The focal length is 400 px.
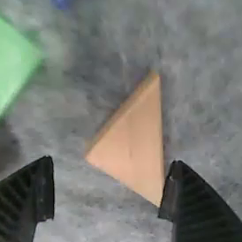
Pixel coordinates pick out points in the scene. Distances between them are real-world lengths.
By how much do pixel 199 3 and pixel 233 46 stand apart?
17mm

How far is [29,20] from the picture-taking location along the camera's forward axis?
11.4 centimetres

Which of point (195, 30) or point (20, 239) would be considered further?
point (195, 30)

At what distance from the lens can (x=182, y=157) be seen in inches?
5.47

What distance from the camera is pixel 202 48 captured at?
12.3 cm

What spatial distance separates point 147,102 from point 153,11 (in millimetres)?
27

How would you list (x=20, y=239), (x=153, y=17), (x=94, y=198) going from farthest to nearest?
(x=94, y=198)
(x=153, y=17)
(x=20, y=239)

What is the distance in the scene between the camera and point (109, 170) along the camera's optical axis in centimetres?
13.2

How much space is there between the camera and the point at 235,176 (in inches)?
5.65

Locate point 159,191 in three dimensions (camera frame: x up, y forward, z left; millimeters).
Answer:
(-23, 136, -12)

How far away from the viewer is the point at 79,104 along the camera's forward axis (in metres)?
0.13

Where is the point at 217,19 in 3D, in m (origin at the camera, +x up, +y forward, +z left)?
(0.029, 0.119, -0.028)

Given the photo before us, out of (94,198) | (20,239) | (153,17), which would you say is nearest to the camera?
(20,239)

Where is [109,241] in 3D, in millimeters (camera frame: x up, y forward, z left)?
(-46, 155, 5)

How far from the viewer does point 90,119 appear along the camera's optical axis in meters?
0.13

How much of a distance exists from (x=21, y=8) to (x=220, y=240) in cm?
8.0

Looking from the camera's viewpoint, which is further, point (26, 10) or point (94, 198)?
point (94, 198)

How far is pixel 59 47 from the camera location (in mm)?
119

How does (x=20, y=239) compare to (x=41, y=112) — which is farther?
(x=41, y=112)

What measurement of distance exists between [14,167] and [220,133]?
0.231 ft

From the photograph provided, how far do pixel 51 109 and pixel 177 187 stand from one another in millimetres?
46

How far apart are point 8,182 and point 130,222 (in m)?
0.06

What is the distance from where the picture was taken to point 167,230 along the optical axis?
0.15 metres
